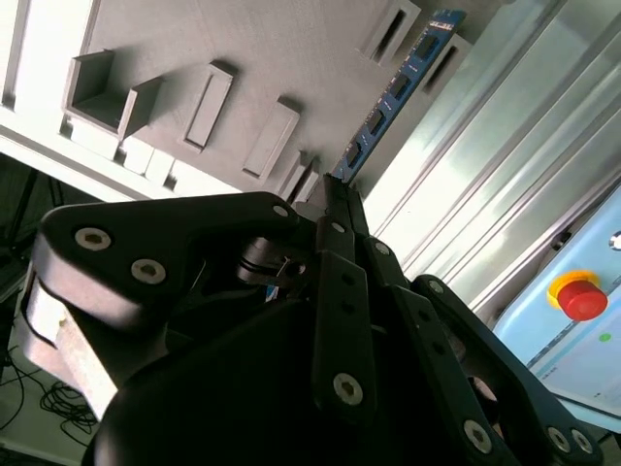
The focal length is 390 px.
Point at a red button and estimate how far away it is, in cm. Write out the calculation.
Pixel: (583, 301)
Endpoints: (567, 315), (596, 286)
Span in the image = √((596 - 567)² + (315 - 286)²) = 41 px
Real span ≈ 2.8 cm
Distance = focal length × real span / span in the image = 390 × 2.8 / 41 = 26.6 cm
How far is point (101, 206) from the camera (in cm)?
8.0
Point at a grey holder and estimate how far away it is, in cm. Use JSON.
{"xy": [119, 116], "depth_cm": 24.2}
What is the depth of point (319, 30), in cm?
23.1
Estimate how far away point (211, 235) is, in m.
0.09
